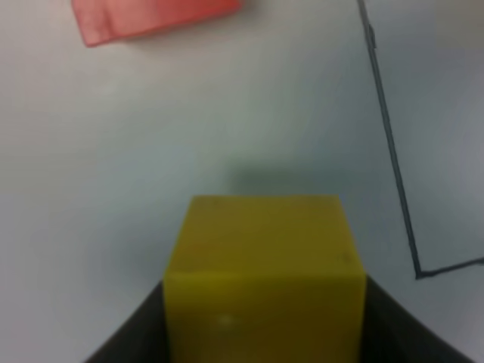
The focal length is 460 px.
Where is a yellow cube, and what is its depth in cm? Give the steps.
Position in the image: (265, 283)
Opposite edges: (164, 279), (365, 279)
Span in pixels = 365 - 164 = 201 px
Real span ≈ 4.4 cm
Depth = focal length · real span / span in pixels = 460 · 4.4 / 201 = 10.1 cm
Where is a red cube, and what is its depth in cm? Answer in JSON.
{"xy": [104, 20], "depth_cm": 12.1}
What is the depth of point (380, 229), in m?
0.182
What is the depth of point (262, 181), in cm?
17.2
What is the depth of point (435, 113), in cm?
17.1
